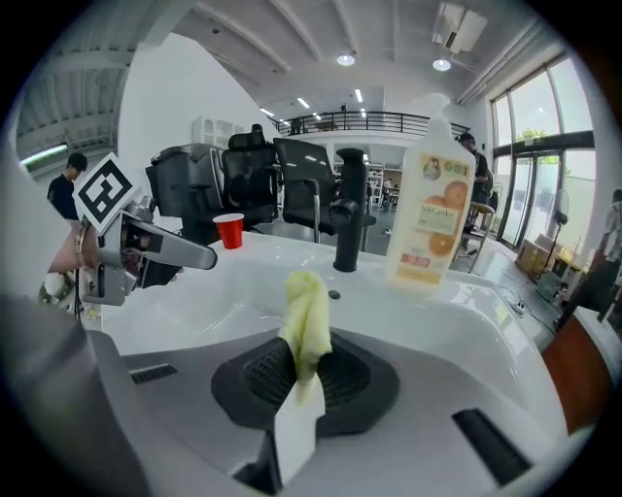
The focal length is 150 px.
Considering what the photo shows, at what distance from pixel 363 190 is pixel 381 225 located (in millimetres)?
2592

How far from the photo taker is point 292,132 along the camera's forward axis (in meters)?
4.952

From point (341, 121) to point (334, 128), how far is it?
0.364 m

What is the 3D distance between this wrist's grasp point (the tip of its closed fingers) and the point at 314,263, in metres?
0.185

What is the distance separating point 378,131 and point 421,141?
5.749 metres

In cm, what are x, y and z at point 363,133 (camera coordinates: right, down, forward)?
(179.3, -408.6, 396.6)

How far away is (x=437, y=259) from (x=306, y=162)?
1053 millimetres

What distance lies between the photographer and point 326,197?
1105 millimetres

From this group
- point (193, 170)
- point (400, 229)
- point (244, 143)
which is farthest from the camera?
point (244, 143)

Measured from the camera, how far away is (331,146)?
4.641 meters

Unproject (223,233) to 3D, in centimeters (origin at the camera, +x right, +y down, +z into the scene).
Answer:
(-20.6, -4.8, 31.1)

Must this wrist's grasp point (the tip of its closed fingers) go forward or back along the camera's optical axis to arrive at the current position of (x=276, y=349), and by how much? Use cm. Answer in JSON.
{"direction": "back", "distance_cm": 3.4}

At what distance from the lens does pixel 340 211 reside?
163 mm

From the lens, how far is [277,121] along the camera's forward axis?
15.722 feet

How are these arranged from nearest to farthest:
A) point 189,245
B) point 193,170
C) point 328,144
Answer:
1. point 189,245
2. point 193,170
3. point 328,144

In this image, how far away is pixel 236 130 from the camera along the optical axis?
204.2 cm

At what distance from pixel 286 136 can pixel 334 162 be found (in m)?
2.300

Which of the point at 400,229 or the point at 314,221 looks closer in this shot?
the point at 400,229

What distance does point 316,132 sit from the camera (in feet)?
14.775

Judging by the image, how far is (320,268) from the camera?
0.275 m

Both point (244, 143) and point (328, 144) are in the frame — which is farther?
point (328, 144)

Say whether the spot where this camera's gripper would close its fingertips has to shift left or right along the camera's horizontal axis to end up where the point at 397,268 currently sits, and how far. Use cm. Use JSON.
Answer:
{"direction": "right", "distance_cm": 14.0}

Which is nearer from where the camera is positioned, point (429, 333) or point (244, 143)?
point (429, 333)

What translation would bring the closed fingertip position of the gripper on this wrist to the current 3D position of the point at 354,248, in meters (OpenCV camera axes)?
(0.080, -0.061, 0.135)

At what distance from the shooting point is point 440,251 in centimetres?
16.4

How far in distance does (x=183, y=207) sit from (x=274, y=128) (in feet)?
11.780

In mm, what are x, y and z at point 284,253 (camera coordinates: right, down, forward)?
(-59, 0, 318)
